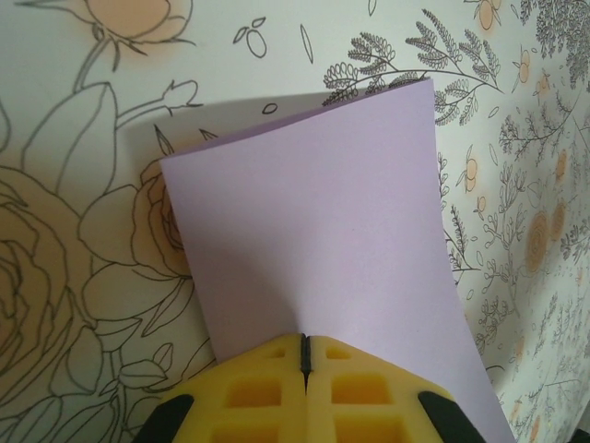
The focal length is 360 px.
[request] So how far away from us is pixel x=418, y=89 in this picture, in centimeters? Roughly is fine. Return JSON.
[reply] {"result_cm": 11}
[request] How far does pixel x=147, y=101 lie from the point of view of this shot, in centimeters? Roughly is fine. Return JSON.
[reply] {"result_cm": 6}
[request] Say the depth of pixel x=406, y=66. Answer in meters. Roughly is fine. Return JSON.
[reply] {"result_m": 0.11}
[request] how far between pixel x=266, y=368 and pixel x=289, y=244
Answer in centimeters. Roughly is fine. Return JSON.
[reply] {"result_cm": 3}
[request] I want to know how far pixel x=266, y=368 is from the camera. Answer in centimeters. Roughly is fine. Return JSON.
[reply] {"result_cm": 7}
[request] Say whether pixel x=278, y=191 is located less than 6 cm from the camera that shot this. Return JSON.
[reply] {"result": false}
